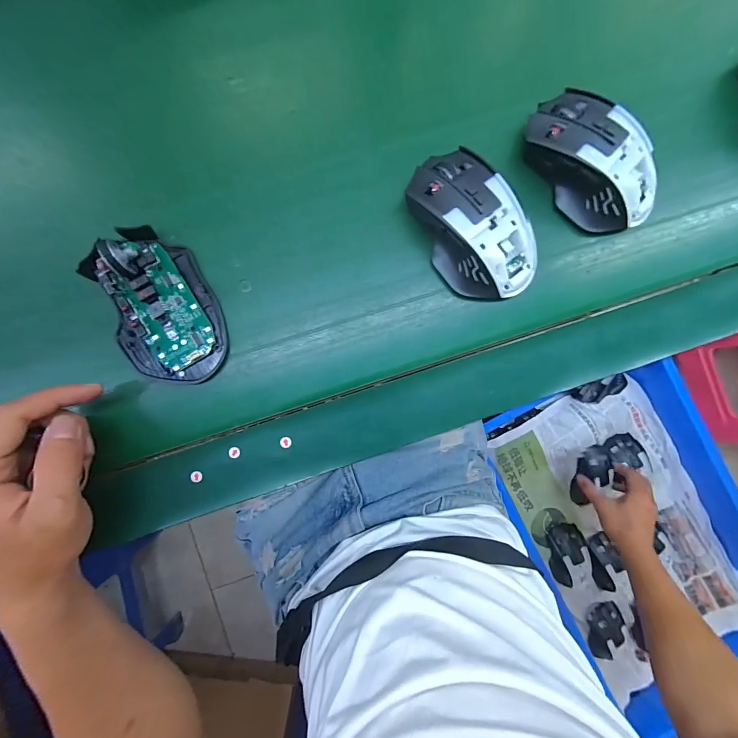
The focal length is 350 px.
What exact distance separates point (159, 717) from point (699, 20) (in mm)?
1068

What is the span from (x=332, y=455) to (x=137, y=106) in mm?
494

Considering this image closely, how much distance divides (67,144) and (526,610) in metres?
0.680

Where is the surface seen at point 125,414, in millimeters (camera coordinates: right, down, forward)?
(-186, 35, 265)

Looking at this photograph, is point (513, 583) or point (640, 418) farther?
point (640, 418)

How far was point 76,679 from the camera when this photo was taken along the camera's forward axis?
24.0 centimetres

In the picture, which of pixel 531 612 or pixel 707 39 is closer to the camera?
pixel 531 612

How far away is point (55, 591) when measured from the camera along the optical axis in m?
0.209

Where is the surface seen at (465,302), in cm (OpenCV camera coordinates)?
(7.6, -5.3, 27.6)

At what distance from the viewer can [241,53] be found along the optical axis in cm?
46.8

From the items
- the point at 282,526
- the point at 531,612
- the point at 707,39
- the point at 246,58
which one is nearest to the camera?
the point at 531,612

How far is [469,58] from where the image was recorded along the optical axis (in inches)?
20.94

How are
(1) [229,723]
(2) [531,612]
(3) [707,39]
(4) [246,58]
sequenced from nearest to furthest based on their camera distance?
(2) [531,612] < (4) [246,58] < (3) [707,39] < (1) [229,723]

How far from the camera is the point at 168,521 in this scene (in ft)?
0.810

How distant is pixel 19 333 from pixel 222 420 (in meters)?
0.355

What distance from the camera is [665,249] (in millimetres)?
288

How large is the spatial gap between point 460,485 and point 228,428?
29.0 cm

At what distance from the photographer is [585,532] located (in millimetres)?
659

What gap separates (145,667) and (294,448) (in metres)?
0.218

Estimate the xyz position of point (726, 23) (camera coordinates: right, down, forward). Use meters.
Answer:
(0.541, -0.523, 0.525)

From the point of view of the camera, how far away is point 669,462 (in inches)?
26.46

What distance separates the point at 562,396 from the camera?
0.666 meters

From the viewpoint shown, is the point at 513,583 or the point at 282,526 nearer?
the point at 513,583
